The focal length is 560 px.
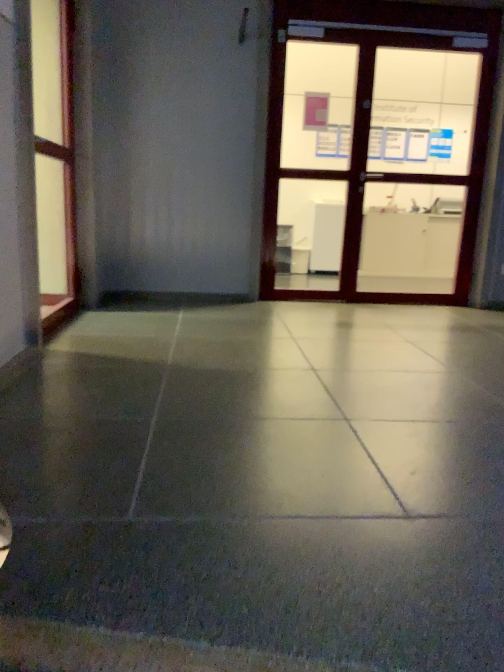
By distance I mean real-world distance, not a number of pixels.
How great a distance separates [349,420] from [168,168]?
304 cm

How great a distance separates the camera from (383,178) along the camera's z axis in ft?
15.4

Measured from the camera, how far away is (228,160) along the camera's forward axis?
4488 mm

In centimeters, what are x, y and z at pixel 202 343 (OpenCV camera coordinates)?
(-28, 9, 322)

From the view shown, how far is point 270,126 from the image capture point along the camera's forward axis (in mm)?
4391

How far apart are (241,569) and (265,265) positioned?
3625 mm

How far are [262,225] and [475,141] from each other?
1913mm

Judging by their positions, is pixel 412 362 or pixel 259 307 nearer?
pixel 412 362

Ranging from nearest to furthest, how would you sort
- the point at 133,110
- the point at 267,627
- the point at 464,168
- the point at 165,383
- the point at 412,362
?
the point at 267,627 < the point at 165,383 < the point at 412,362 < the point at 133,110 < the point at 464,168

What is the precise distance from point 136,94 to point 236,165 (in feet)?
3.05

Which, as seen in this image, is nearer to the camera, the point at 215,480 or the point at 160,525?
the point at 160,525

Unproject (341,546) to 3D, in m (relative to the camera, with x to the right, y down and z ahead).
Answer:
(0.21, 0.51, 1.32)

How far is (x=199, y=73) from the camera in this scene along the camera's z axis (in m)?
4.34

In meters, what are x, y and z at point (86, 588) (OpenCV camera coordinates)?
(-0.33, 0.53, 1.14)

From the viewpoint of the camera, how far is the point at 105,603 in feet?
3.61

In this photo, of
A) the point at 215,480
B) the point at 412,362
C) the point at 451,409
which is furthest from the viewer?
the point at 412,362

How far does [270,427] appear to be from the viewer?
2.03m

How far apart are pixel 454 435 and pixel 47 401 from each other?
1.52 m

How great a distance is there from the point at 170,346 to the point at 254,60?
2517mm

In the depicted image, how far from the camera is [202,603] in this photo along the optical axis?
1109mm

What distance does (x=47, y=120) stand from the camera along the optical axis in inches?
155

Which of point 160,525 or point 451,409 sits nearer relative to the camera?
point 160,525

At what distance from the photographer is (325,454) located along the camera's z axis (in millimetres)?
1823
